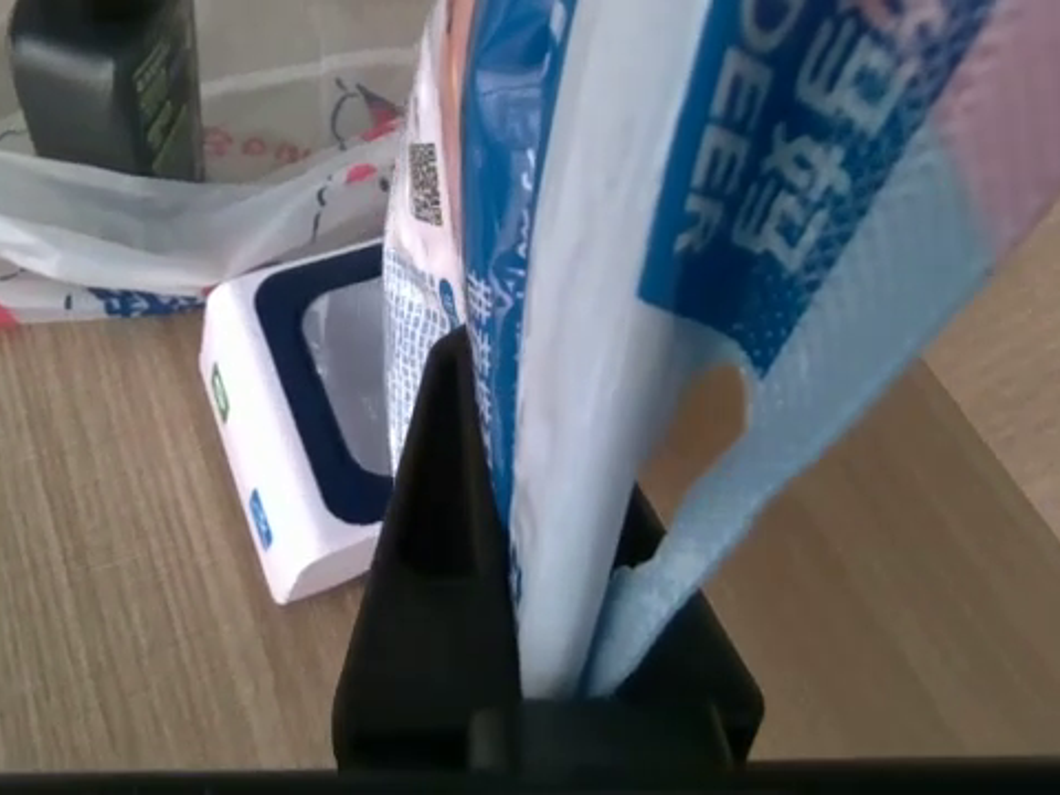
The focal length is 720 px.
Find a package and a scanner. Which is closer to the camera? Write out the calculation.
Package: at (610, 263), depth ≈ 5.5 cm
Scanner: at (303, 442), depth ≈ 19.5 cm
Depths: 5.5 < 19.5
Answer: package
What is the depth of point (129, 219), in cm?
21.3
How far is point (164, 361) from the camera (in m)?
0.260
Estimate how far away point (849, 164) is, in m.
0.050
